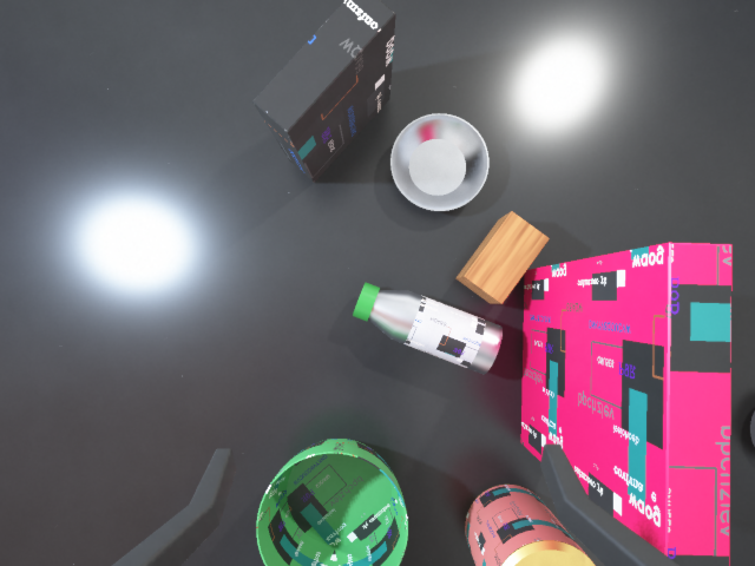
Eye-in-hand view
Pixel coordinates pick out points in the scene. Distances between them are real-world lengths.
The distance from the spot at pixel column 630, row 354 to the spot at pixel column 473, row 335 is 0.15 m.
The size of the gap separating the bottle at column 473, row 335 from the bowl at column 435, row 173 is 0.07 m.
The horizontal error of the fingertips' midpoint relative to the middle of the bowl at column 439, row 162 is 0.17 m.
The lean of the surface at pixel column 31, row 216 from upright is 90 deg.
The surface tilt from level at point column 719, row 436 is 0 deg.
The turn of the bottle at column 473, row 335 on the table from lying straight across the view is 21 deg.
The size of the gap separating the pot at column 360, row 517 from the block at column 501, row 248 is 0.15 m.
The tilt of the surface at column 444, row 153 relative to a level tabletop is 0 deg.
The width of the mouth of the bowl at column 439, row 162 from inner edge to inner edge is 0.08 m.
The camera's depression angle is 88 deg.
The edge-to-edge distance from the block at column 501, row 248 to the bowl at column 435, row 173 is 0.03 m.
